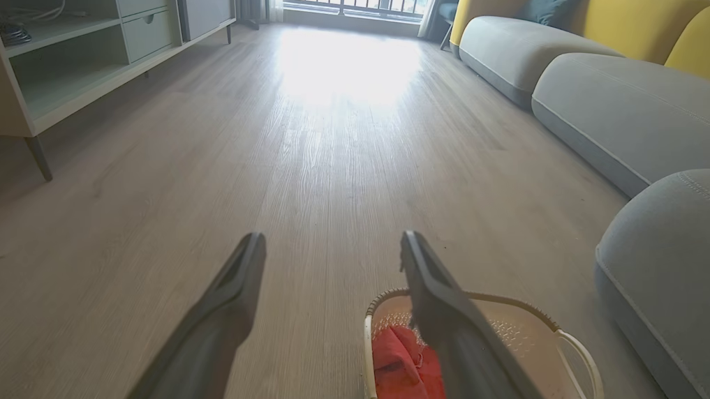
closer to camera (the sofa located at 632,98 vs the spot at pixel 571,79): The sofa located at 632,98
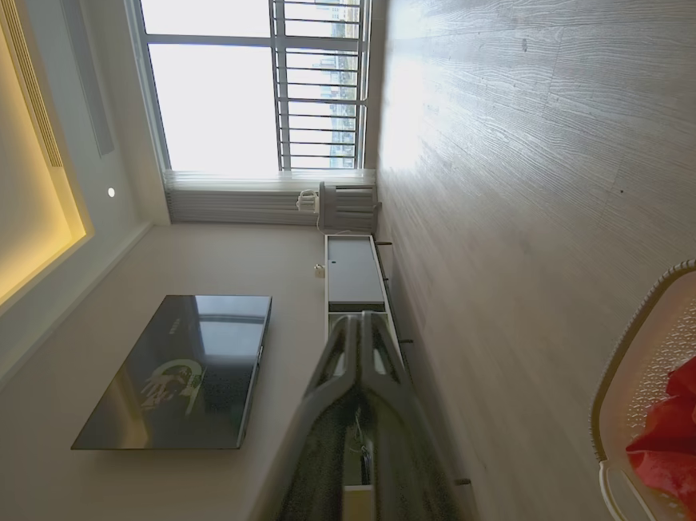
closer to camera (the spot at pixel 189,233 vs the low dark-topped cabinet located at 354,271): The low dark-topped cabinet located at 354,271
